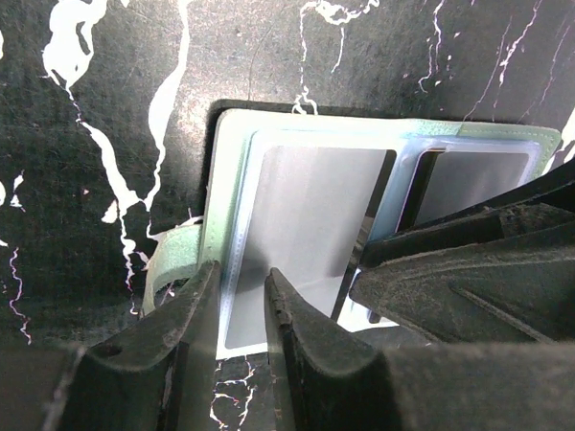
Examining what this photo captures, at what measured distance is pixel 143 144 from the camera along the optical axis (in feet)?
0.390

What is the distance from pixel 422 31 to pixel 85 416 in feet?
0.492

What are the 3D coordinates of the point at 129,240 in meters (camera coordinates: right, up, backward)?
(-0.052, -0.008, -0.131)

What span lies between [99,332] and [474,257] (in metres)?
0.131

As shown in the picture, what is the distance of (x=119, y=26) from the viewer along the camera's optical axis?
0.336 ft

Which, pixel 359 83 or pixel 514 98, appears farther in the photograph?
pixel 514 98

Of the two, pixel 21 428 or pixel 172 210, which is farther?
pixel 172 210

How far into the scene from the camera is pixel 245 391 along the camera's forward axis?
0.642ft

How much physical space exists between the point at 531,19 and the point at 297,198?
0.370 ft

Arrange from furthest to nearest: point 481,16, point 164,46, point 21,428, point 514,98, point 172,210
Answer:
point 514,98, point 481,16, point 172,210, point 164,46, point 21,428

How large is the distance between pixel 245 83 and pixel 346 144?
0.043 meters

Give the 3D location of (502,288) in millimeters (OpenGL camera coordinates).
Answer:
(68, -24, -139)

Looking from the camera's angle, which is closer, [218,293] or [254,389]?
[218,293]

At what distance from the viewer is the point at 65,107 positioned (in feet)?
0.344

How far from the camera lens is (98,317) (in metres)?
0.139

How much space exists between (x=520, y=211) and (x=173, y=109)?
0.402ft

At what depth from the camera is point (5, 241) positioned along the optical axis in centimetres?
11.3

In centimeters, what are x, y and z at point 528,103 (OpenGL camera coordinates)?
(10.3, 4.8, -18.8)

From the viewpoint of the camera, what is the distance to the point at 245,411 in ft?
0.667

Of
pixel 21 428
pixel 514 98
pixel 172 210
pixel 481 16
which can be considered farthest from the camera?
pixel 514 98

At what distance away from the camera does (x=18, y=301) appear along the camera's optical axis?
0.123 m

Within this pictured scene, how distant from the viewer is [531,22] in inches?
6.58

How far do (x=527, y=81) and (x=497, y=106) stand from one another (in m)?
0.016
